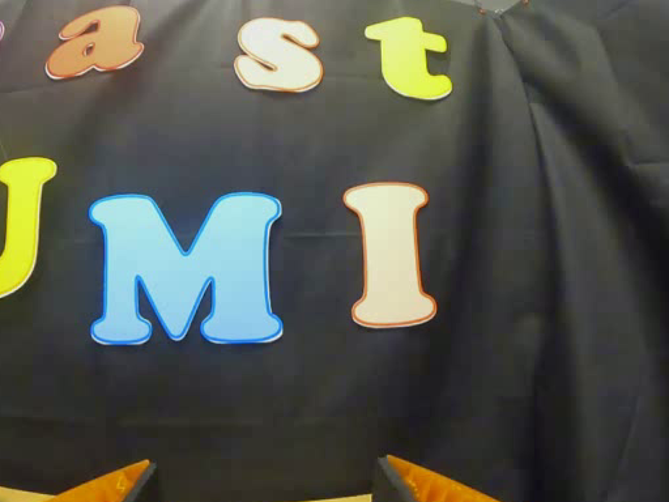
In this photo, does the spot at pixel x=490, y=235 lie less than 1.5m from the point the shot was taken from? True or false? True.
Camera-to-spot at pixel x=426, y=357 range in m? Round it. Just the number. 0.88
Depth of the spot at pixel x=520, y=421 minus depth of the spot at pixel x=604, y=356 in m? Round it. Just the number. 0.11
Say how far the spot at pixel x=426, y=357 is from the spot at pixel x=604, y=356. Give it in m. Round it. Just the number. 0.39
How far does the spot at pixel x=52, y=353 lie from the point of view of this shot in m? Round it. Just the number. 0.65
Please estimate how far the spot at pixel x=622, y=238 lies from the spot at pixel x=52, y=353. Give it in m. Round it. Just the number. 1.19
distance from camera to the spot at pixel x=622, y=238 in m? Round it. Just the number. 0.75
